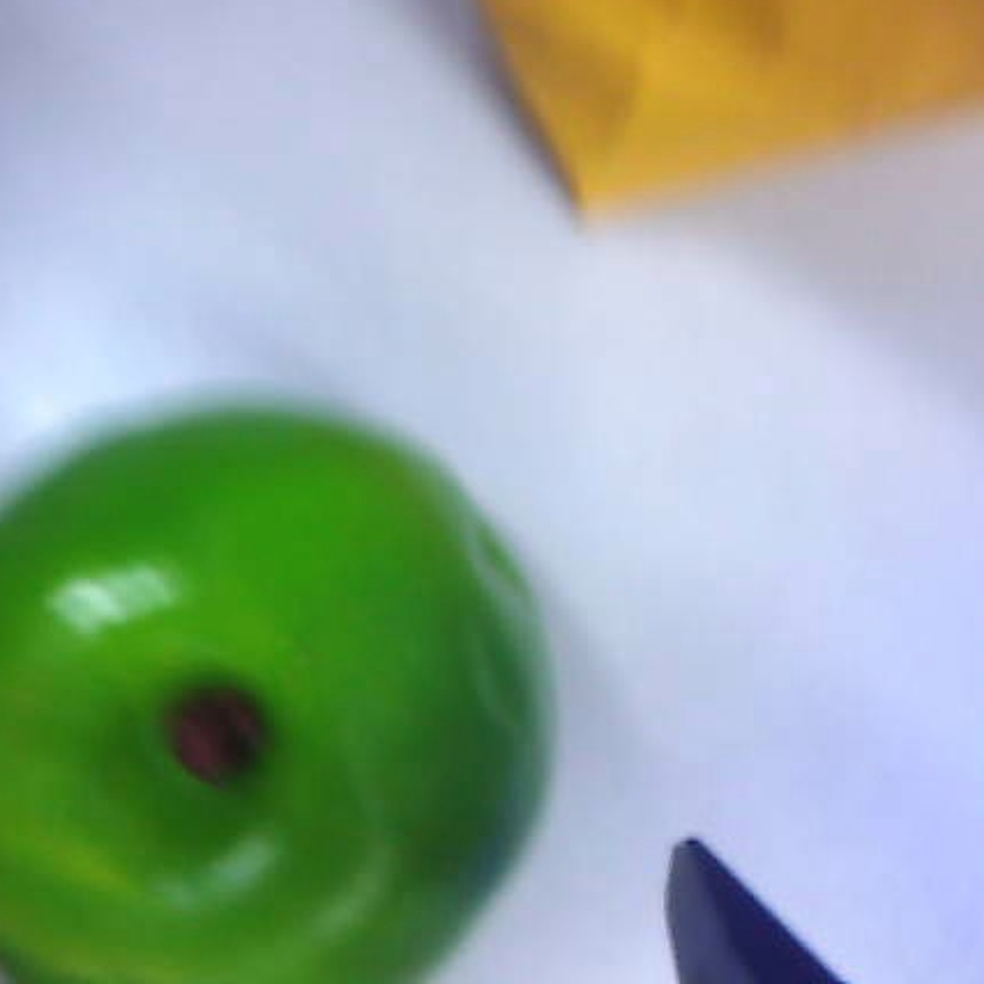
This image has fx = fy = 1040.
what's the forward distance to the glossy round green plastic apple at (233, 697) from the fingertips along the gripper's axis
0.9 cm
